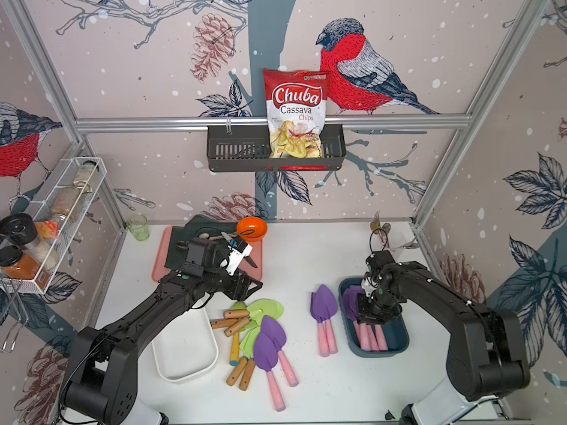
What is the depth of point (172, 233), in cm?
118.5
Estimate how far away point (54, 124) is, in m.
0.893
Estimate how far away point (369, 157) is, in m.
1.095
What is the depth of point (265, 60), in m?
0.851
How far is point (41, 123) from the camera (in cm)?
83.9
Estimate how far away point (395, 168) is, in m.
1.127
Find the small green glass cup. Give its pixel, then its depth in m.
(138, 223), 1.180 m
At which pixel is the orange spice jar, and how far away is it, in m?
(14, 263), 0.602 m
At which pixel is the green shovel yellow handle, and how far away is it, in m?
(233, 360), 0.848 m
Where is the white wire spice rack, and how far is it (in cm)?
(33, 268), 64.2 cm
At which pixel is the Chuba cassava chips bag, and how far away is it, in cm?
(295, 101), 83.4 cm
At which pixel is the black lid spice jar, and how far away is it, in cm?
(19, 228), 62.9 cm
